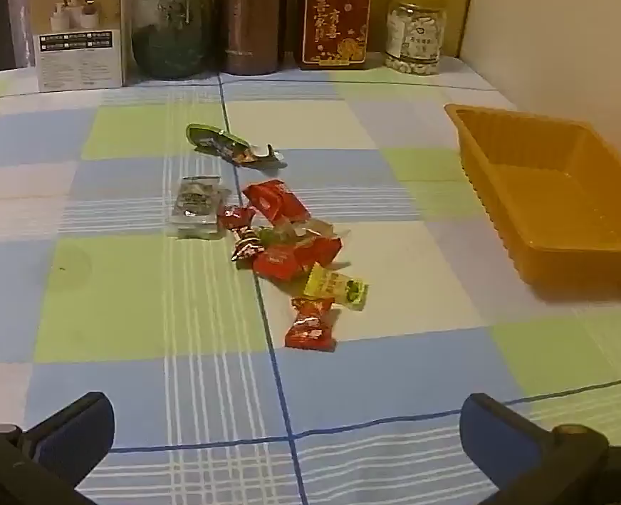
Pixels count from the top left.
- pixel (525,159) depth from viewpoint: 62.3 cm
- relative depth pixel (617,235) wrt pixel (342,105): -19.2 cm
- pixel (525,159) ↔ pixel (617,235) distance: 15.4 cm
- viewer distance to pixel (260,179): 55.5 cm
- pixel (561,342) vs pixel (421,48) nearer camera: pixel (561,342)
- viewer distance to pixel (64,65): 68.1 cm
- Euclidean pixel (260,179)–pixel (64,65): 38.1 cm
